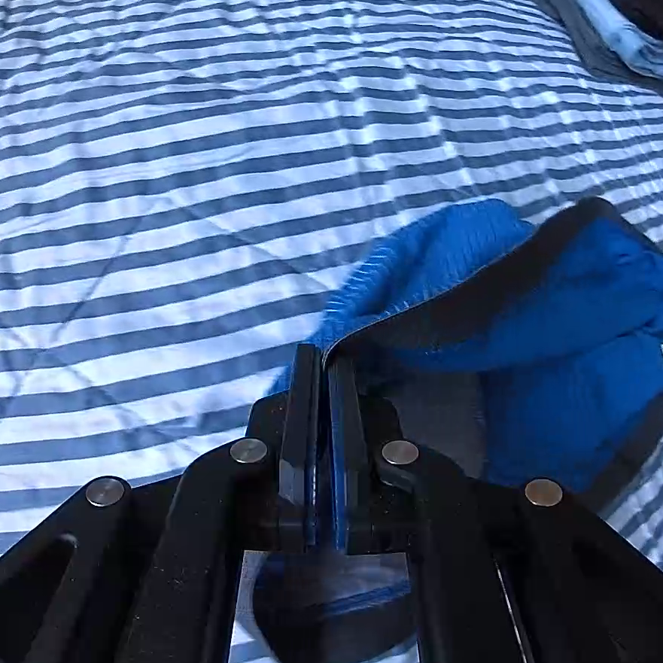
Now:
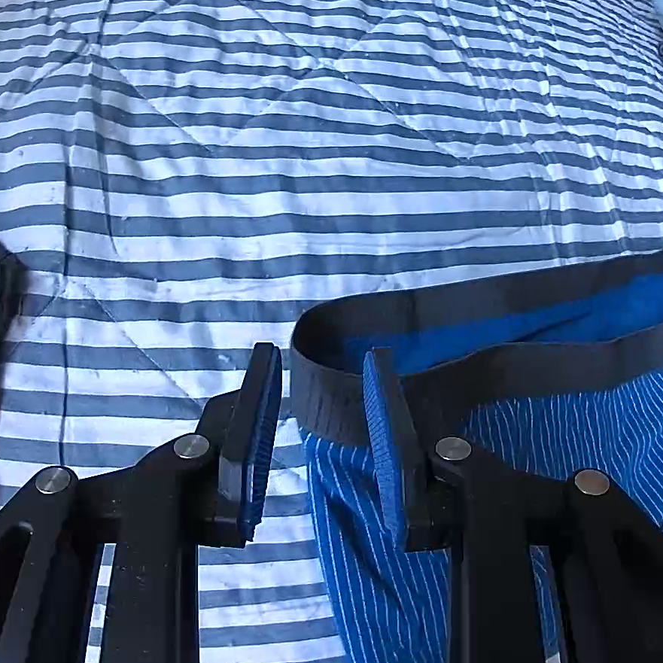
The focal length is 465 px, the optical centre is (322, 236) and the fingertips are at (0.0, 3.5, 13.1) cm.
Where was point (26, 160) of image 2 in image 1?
out of view
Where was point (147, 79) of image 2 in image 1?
out of view
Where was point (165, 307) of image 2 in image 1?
out of view
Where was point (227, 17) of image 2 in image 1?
[49, 29]
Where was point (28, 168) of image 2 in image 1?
out of view
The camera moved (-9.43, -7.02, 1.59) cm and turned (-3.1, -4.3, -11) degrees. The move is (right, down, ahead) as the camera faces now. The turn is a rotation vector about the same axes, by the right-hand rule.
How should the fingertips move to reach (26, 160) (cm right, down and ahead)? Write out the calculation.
In image 1: out of view, so can't triangulate
Estimated depth: about 19.9 cm
Right of the camera: about -15.0 cm
Down from the camera: about -3.8 cm
From the fingertips = (right, down, depth) - fingertips = (-15.0, -3.8, 19.9) - (0.0, 3.5, 13.1) = (-15.0, -7.3, 6.8) cm
Between the fingers? no
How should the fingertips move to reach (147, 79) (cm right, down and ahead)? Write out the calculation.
In image 1: out of view, so can't triangulate
Estimated depth: about 24.5 cm
Right of the camera: about -10.2 cm
Down from the camera: about -9.1 cm
From the fingertips = (right, down, depth) - fingertips = (-10.2, -9.1, 24.5) - (0.0, 3.5, 13.1) = (-10.2, -12.6, 11.4) cm
Between the fingers? no
